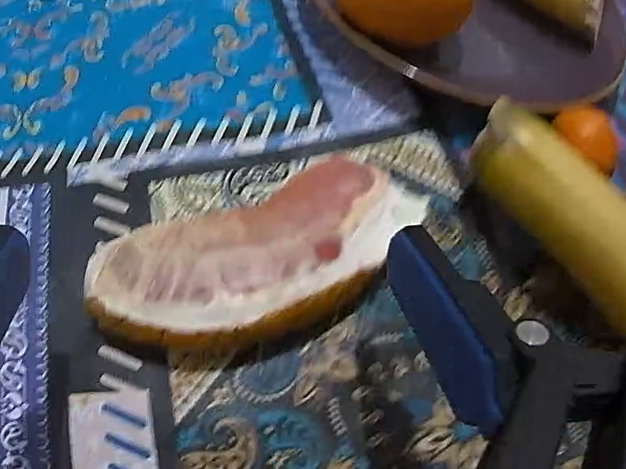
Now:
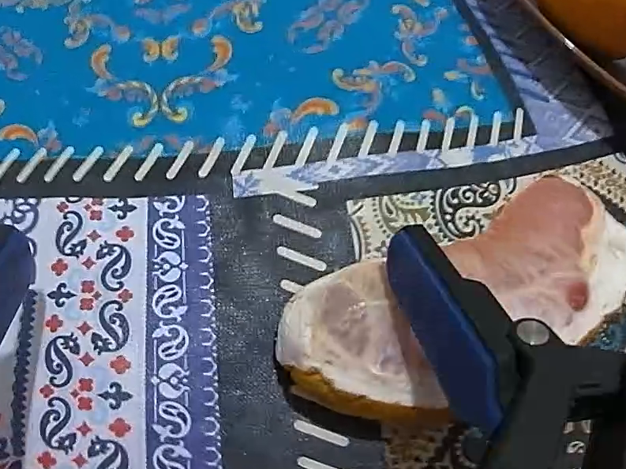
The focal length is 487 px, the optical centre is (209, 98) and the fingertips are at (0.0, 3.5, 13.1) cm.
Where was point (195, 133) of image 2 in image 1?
[45, 140]
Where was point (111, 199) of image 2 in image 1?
out of view
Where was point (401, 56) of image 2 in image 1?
[214, 68]
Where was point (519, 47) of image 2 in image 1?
[330, 49]
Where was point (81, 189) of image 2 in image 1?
out of view
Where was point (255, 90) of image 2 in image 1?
[90, 105]
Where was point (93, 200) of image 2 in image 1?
out of view
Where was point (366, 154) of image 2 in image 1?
[169, 146]
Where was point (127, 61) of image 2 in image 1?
[2, 90]
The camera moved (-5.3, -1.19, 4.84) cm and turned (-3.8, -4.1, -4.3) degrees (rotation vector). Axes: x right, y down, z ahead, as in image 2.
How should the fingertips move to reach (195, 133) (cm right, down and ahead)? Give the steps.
In image 1: (45, 140)
Lens distortion: too large to triangulate
Estimated depth ~ 16.0 cm
Right of the camera = (x - centre x) * depth / focal length = (195 - 209) * 16.0 / 487 = -0.5 cm
Down from the camera = (y - centre y) * depth / focal length = (133 - 98) * 16.0 / 487 = 1.1 cm
Offset = (right, down, depth) - fingertips = (-0.5, 1.1, 16.0) - (0.0, 3.5, 13.1) = (-0.5, -2.4, 2.9) cm
Would closing now pinch that exact spot? no
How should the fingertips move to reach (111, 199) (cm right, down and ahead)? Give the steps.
In image 1: out of view, so can't triangulate
Estimated depth ~ 14.7 cm
Right of the camera ~ -3.1 cm
Down from the camera ~ 3.1 cm
Offset = (right, down, depth) - fingertips = (-3.1, 3.1, 14.7) - (0.0, 3.5, 13.1) = (-3.1, -0.4, 1.6) cm
Would closing now pinch that exact spot? no
